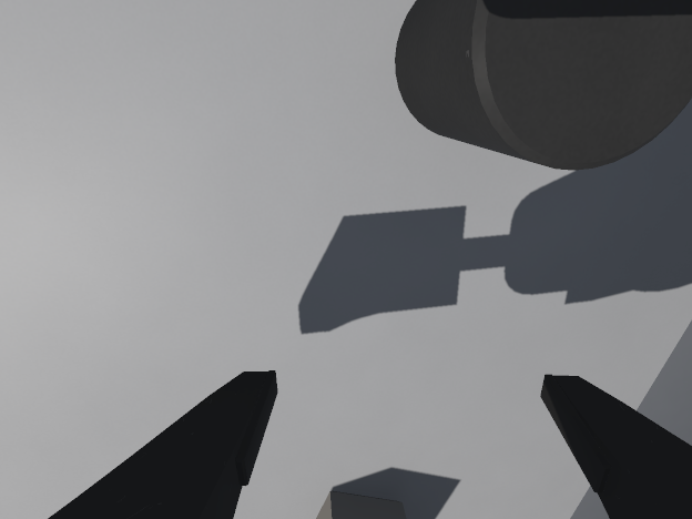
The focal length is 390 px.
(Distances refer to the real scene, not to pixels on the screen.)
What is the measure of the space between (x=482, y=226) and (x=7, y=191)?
0.410ft

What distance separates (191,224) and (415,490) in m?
0.134

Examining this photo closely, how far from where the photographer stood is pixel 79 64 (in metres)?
0.088

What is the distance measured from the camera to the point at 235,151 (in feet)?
0.324

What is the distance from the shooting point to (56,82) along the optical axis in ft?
0.293

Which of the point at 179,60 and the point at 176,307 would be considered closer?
the point at 179,60

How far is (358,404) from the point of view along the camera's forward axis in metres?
0.136

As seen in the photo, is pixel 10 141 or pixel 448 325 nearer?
pixel 10 141

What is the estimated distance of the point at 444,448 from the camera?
14.9 cm

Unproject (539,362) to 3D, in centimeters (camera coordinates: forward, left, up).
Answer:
(13.7, -7.0, -3.7)

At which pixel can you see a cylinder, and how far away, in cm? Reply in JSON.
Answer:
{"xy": [563, 50], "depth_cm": 5.0}

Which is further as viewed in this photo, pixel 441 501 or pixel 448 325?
pixel 441 501

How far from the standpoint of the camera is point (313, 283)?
0.115 m

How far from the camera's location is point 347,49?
0.092 meters

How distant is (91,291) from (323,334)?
66 mm

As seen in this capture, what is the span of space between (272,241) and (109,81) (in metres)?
0.053

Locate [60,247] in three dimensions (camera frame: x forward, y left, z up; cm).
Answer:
(10.4, 7.5, 0.3)

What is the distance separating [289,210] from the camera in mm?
106
